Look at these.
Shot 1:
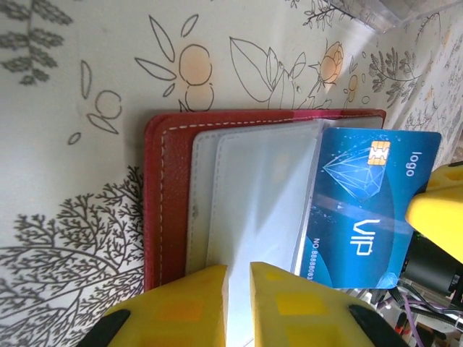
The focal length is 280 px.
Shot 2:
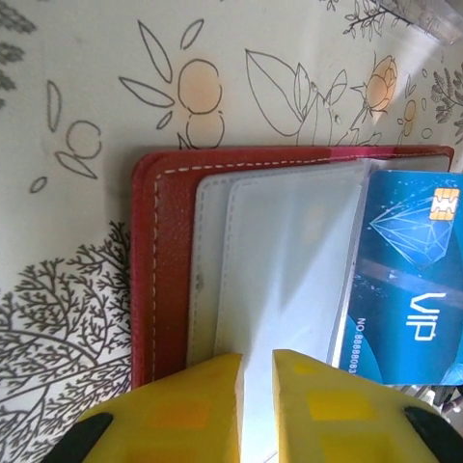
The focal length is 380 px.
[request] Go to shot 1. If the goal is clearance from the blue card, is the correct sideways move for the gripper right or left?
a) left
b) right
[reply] a)
